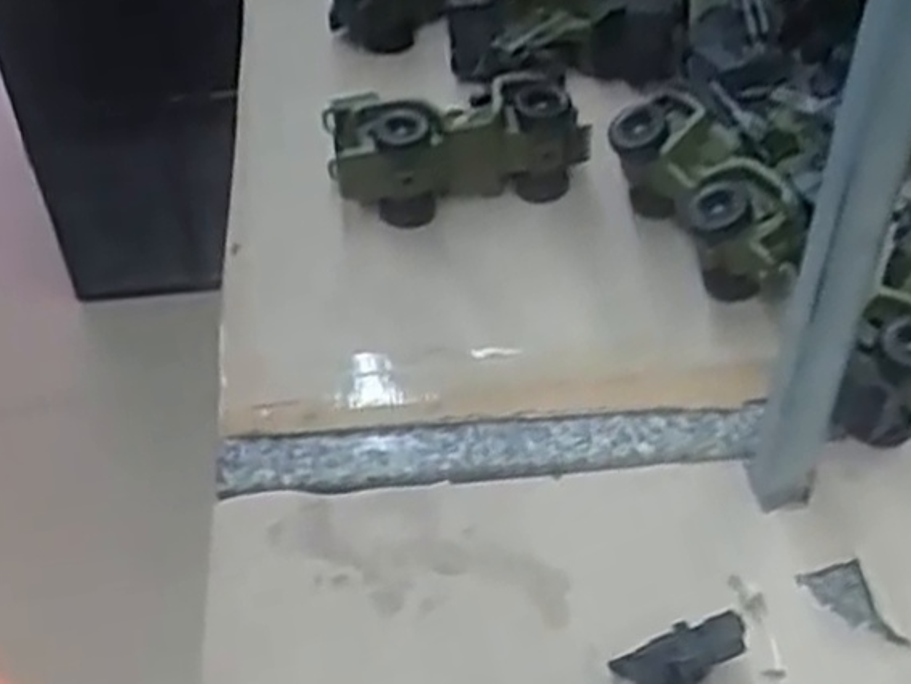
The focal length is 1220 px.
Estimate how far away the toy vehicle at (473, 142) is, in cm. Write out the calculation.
Edge pixels: (328, 170), (590, 131)
True span: about 21.1 cm
Apparent span = sqrt((590 - 328)^2 + (170 - 131)^2) = 265 px
Distance = focal length * true span / apparent span = 1220 * 21.1 / 265 = 97.1 cm
